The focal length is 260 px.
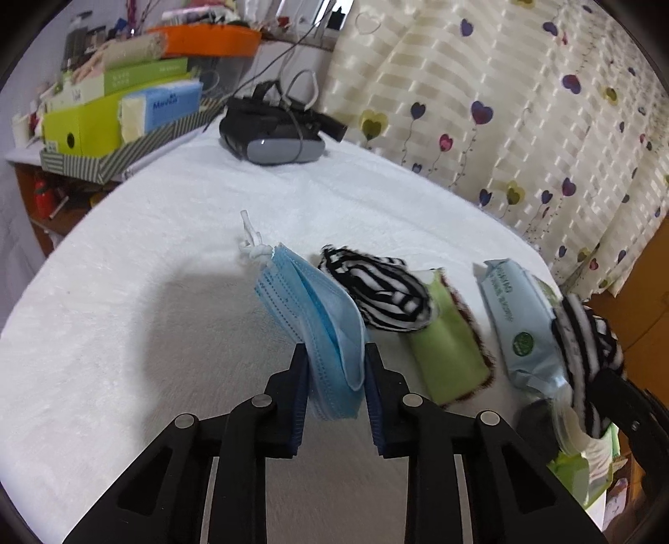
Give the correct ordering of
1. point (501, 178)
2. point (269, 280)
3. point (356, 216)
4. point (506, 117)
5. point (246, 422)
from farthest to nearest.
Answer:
point (501, 178)
point (506, 117)
point (356, 216)
point (269, 280)
point (246, 422)

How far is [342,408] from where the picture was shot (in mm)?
103

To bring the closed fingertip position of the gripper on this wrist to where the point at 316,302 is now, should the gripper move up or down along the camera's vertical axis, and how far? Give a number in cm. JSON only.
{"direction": "up", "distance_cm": 2.7}

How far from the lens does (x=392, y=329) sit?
0.15m

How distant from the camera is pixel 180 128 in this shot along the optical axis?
0.30 m

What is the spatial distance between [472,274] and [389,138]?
0.41 m

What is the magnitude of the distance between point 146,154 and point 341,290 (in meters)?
0.35

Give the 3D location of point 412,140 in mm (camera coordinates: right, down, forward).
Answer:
(187, -344, 528)

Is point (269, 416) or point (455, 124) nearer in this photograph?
point (269, 416)

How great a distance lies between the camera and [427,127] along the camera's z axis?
0.50 metres

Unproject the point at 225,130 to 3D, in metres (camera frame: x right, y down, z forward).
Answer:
(-0.140, -0.198, 0.268)

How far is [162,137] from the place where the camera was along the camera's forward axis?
27.0cm

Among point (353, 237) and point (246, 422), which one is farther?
point (353, 237)

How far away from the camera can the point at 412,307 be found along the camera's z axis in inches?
6.04

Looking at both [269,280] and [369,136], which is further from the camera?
[369,136]

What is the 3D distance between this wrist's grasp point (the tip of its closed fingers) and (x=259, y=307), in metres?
0.07

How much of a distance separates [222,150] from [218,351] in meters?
0.28

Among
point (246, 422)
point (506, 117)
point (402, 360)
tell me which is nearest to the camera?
point (246, 422)

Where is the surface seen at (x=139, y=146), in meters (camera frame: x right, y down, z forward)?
(-0.259, -0.183, 0.233)

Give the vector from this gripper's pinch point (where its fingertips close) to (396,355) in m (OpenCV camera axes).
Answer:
(0.046, 0.017, 0.049)

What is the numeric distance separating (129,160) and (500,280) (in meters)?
0.48

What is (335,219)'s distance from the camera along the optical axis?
0.857ft

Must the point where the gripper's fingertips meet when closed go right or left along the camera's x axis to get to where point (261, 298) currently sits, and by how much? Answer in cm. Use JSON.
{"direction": "left", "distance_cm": 3.7}

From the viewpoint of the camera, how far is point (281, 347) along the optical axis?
156mm

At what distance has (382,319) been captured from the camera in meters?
0.15

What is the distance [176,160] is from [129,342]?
0.24 metres

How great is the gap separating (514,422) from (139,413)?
28.5 centimetres
